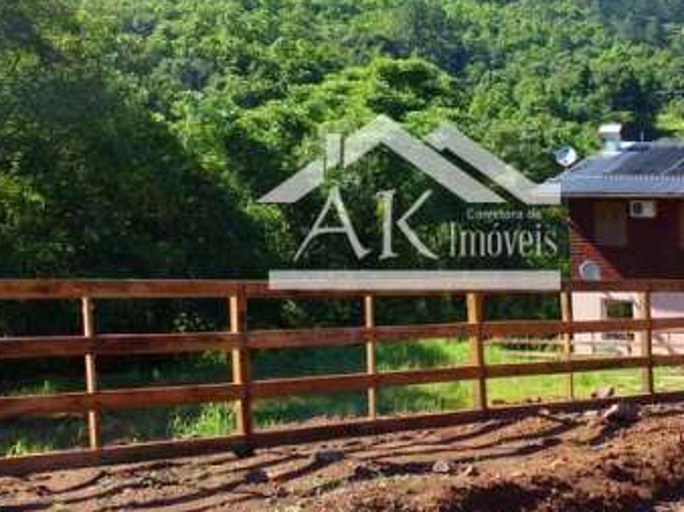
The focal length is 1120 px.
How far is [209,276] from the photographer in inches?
968

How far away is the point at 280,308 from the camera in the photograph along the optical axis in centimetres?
2747

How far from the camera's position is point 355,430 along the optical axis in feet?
26.6

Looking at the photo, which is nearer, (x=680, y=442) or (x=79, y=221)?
(x=680, y=442)

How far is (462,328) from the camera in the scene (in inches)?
348

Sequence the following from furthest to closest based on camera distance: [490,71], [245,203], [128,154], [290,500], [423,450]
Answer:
[490,71] > [245,203] > [128,154] > [423,450] > [290,500]

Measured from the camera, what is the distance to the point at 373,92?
45.7 meters

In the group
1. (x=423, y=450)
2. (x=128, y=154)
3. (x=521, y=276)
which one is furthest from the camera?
(x=128, y=154)

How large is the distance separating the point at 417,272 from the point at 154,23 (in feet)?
116

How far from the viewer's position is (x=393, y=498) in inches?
249

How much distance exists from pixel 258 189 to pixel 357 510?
22.8m

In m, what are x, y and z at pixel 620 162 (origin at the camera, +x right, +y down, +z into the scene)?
(8.05, -2.69, 31.89)

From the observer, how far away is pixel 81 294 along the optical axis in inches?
264

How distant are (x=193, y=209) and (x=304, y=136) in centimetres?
882

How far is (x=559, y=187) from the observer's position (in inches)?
1228

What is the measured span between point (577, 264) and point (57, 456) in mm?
25908

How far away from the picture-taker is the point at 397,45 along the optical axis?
74.6 m

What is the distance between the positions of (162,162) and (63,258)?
8.40 feet

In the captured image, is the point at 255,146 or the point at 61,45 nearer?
the point at 61,45

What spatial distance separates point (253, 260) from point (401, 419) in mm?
18003

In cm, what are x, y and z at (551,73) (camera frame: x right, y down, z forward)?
(1470, -1278, 7736)

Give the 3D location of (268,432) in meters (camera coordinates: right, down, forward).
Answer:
(-0.49, 1.18, 7.65)
